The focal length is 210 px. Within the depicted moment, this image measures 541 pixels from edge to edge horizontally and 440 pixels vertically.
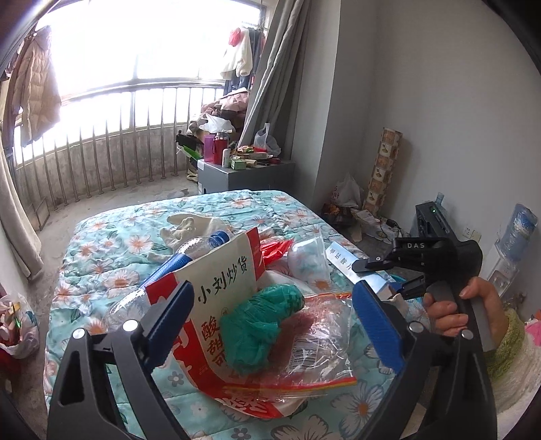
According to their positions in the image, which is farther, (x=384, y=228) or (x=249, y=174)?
(x=384, y=228)

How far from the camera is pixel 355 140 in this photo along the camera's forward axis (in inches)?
59.30

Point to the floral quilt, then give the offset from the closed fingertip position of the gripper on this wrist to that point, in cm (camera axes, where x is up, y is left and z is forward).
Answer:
(111,243), offset (0.3, 31.3, 19.3)

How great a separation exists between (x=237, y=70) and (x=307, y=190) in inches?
51.20

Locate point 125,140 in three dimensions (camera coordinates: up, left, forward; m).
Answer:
(0.862, 1.428, 1.560)

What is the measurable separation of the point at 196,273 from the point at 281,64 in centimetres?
148.2

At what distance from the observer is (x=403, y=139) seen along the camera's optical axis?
4.285ft

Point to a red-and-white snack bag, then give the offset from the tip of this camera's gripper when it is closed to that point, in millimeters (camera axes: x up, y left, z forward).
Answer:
(216, 270), offset (-5, 49, 56)

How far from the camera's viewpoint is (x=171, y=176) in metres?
2.063

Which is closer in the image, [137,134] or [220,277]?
[220,277]

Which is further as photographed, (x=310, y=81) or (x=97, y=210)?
(x=97, y=210)

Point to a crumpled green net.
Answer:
(260, 321)

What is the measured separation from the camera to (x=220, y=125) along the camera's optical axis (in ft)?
4.580

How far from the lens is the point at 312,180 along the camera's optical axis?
4.707 ft

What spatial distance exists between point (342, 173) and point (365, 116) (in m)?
0.560

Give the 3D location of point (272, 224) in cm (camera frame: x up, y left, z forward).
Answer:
(0.7, -0.5, 45.7)

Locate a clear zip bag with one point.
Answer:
[317, 342]

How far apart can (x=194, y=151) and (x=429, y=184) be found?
72.60 inches

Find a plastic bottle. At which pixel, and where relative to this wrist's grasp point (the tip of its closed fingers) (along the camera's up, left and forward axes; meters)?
[199,243], offset (0.012, 0.101, 0.157)

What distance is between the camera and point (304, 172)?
147.3cm

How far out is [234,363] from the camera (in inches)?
6.09

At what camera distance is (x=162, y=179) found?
197.1 centimetres

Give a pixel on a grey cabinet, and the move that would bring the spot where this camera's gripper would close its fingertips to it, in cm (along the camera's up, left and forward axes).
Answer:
(236, 176), offset (30.5, 17.5, 93.3)
